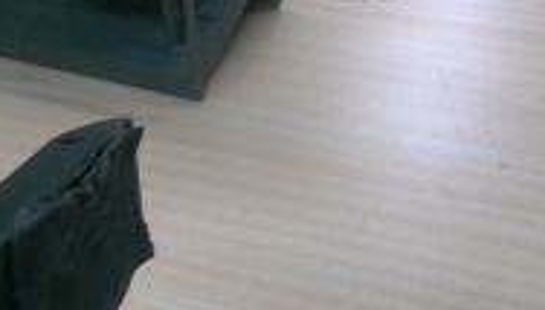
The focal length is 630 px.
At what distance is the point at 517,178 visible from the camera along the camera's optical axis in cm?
24.1

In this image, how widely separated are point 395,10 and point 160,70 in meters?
0.139

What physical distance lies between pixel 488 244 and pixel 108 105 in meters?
0.176

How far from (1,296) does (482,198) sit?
0.655 ft

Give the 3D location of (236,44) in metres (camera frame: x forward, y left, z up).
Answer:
(0.327, 0.018, 0.058)

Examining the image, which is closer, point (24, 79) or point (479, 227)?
point (479, 227)

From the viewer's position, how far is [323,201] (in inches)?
9.44

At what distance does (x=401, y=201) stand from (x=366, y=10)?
0.485 feet

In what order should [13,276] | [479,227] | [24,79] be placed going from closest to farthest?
[13,276], [479,227], [24,79]

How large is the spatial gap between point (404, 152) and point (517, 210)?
5.1cm

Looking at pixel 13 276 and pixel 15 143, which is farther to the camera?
pixel 15 143

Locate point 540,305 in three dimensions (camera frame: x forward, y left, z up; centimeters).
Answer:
(19.9, -8.6, -4.8)

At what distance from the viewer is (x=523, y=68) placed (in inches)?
11.66

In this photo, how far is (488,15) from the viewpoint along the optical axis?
33.6 cm

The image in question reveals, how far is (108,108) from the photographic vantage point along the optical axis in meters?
0.291

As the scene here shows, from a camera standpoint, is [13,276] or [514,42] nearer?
[13,276]

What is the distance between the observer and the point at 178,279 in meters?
0.217

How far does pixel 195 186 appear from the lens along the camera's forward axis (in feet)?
0.819

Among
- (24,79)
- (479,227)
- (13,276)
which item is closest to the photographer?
(13,276)

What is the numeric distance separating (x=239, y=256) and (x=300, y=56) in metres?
0.127

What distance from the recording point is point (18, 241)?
6.7cm

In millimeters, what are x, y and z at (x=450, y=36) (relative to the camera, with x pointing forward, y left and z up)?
(323, -94, 63)

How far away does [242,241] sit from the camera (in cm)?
22.7
